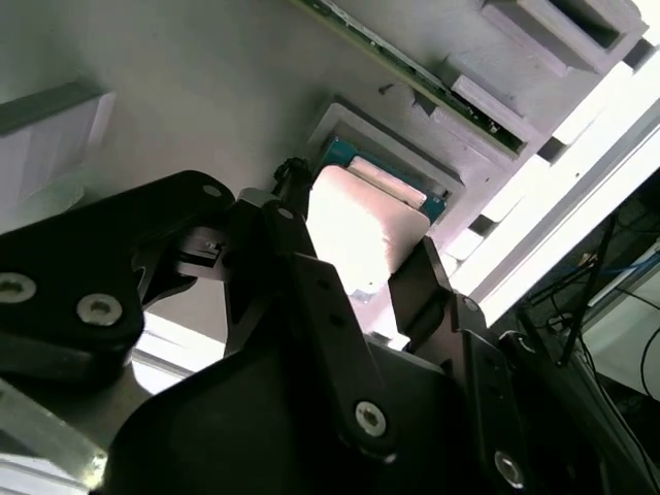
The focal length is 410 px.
The distance between the lens and the cpu @ (363, 230) is 14 cm.
The distance between the lens and the point at (155, 370) is 23 cm.
The distance between the lens and the point at (596, 272) is 96 cm.
The distance between the lens and the point at (502, 477) is 6 cm.
The distance between the lens and the point at (258, 443) is 6 cm.
The distance between the lens and the point at (510, 25) is 13 cm.
